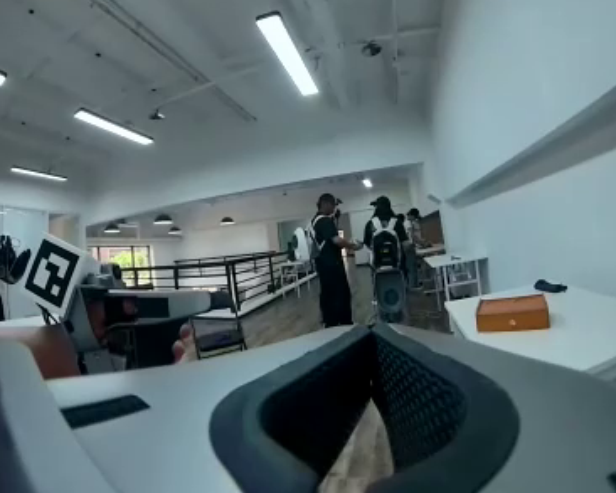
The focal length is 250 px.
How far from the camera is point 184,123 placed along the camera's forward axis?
14.300 feet

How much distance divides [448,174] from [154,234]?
21.699 feet

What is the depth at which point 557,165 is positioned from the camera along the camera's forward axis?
0.845m

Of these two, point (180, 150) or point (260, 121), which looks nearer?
point (260, 121)

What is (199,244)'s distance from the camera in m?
5.869

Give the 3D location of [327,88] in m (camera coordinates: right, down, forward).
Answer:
(0.187, -2.245, 3.229)

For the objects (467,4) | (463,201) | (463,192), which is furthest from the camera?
(463,201)

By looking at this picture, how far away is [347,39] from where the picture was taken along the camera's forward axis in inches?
86.68

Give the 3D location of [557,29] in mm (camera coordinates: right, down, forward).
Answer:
(873, -783, 424)

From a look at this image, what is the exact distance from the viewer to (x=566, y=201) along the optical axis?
845 millimetres

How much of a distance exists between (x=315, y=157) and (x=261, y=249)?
94.91 inches

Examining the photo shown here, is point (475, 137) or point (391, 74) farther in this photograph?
point (391, 74)

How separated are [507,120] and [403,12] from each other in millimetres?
1536

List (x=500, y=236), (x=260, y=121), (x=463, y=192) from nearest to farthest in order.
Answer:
(x=500, y=236), (x=463, y=192), (x=260, y=121)

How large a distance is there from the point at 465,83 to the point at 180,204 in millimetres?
4911

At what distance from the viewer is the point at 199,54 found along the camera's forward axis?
8.163 feet

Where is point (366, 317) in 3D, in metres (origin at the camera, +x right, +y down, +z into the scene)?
(0.765, 0.990, 3.460)

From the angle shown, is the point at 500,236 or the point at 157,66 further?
the point at 157,66

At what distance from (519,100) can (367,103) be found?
3.010 meters

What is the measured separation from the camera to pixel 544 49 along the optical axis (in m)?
0.541

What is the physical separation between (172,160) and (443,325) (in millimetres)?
5284

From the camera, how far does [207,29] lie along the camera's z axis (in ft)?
6.937

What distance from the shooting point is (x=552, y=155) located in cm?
86.4
